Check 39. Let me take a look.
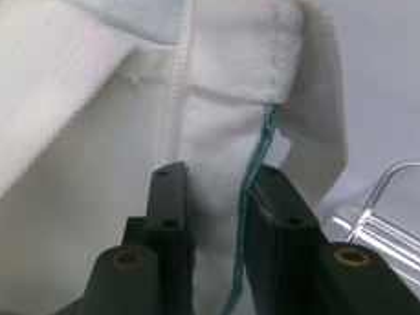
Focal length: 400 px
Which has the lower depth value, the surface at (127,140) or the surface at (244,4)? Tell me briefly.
Looks like the surface at (244,4).
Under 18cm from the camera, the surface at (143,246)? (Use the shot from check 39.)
Yep
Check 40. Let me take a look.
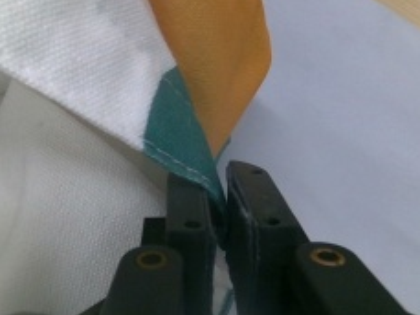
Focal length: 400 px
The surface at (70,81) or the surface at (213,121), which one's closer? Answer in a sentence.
I'd say the surface at (70,81).
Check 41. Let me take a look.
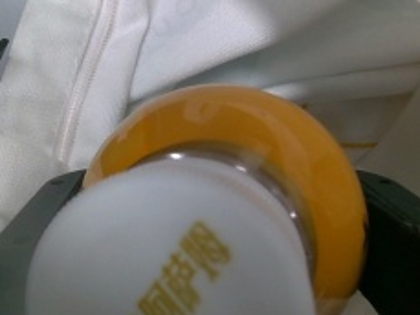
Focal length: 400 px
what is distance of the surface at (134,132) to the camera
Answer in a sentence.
That's 8.1cm.
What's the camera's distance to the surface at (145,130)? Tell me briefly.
Depth: 8.0cm.
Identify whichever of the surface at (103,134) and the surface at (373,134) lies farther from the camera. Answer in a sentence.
The surface at (373,134) is more distant.
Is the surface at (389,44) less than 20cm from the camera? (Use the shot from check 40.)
Nope
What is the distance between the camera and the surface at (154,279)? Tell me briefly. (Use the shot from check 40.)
Looks like 6.4cm.
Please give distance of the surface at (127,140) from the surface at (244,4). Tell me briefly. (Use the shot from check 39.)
5.1cm or so.
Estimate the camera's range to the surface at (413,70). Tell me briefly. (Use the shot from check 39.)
21.4cm.
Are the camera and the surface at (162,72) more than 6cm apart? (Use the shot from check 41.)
Yep
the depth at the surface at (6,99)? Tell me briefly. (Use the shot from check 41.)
Estimated at 12.5cm.
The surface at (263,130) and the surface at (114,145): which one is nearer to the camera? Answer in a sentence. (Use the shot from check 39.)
The surface at (263,130) is nearer the lens.
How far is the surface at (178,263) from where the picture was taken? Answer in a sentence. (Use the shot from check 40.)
Its depth is about 6.9cm.
